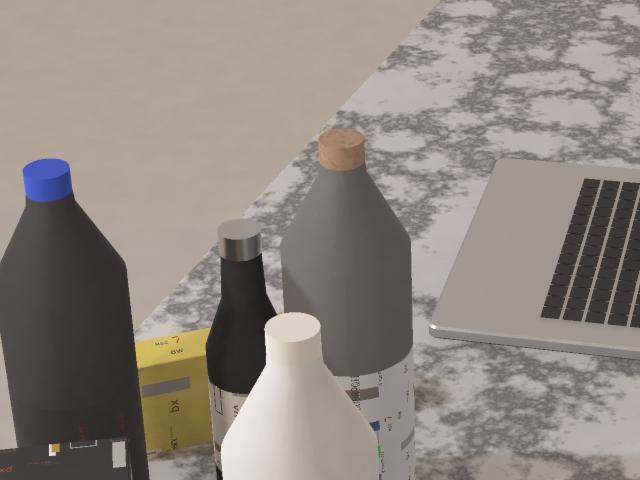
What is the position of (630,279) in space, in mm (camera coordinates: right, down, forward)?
(273, 35, 1567)

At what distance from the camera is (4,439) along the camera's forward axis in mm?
2868

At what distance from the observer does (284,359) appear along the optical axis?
949 millimetres

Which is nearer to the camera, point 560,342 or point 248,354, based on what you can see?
point 248,354

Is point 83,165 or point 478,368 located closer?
point 478,368

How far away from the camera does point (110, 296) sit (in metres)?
1.152

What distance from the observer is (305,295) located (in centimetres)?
117.4

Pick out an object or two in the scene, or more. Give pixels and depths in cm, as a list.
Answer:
- bottle (357, 293): 116.3 cm

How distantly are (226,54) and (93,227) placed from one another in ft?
10.141

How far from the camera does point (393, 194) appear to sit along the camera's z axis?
5.759ft

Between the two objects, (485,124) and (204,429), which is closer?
(204,429)

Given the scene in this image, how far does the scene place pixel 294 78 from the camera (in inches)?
160.52

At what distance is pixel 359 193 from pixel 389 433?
17.9cm

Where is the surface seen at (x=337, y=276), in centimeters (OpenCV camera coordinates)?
(1.1, 2.4, 115.7)

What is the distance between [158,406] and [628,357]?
0.396m

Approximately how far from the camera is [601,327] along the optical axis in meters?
1.502

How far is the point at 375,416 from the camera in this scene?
3.980 feet

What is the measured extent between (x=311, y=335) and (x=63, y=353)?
261 mm
